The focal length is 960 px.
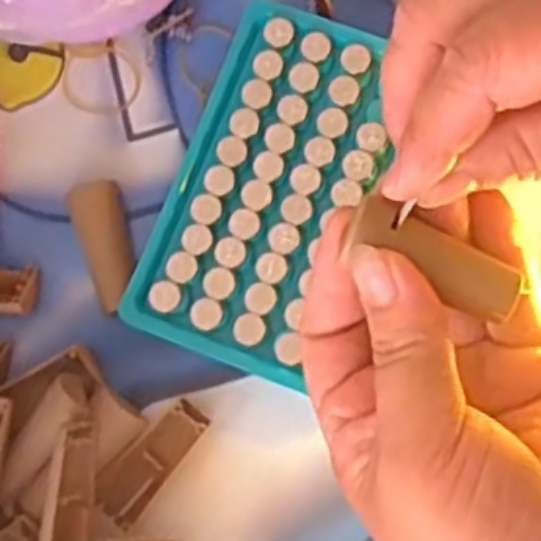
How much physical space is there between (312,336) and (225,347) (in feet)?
0.22

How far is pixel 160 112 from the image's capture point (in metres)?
0.38

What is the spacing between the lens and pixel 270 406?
35.8cm

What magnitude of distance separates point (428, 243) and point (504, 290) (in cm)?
2.5

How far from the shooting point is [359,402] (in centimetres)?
27.9

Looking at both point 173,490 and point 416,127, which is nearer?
point 416,127

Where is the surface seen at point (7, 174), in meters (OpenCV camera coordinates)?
(-0.104, -0.038, 0.384)

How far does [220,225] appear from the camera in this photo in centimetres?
35.2

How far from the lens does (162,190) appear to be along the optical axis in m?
0.38

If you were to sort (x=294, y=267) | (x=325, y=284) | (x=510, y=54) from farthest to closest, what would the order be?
(x=294, y=267)
(x=325, y=284)
(x=510, y=54)

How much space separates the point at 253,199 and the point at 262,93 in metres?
0.04

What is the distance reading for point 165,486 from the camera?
1.169ft

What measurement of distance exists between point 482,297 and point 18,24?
7.21 inches

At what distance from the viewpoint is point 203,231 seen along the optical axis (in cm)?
35.2

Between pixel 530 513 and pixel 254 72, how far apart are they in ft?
0.63

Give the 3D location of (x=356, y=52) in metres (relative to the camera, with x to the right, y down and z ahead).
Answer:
(0.032, -0.081, 0.351)

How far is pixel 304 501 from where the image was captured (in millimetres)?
355

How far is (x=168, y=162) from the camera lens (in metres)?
0.38

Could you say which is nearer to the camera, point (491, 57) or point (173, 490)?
point (491, 57)

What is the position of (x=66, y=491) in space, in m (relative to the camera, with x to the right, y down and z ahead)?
(-0.069, 0.075, 0.340)

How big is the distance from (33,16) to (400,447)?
0.19 metres

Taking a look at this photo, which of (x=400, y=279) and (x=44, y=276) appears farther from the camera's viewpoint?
(x=44, y=276)

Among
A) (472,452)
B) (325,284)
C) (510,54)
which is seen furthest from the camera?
(325,284)
